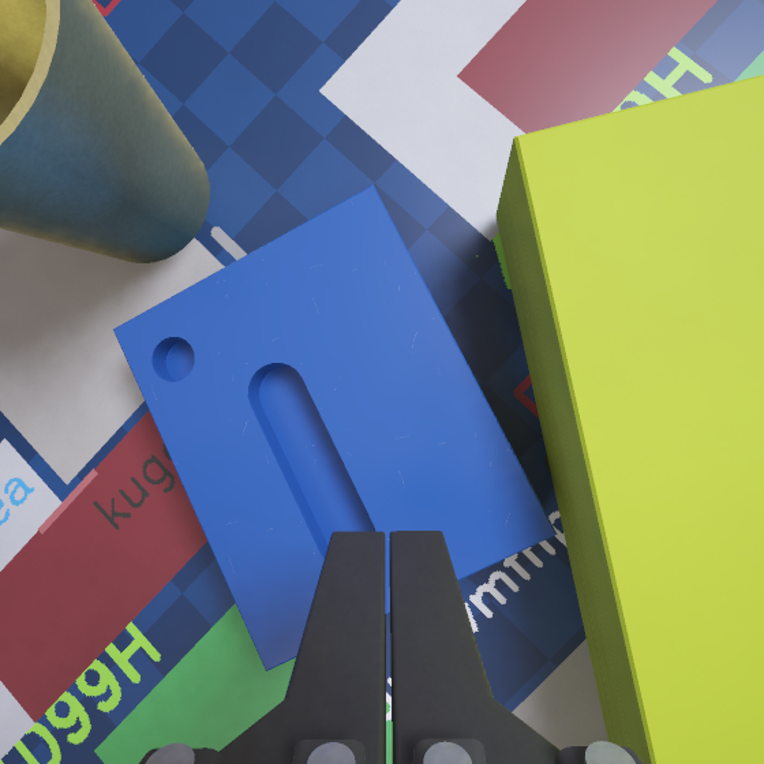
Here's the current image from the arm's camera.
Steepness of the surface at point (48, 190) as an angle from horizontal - 83°
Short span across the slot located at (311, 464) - 0.018 meters
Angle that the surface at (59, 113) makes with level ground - 83°
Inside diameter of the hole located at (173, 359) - 0.014 meters
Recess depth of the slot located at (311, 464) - 0.009 meters
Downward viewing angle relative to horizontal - 82°
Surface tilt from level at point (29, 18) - 83°
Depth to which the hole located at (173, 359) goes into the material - 0.008 meters
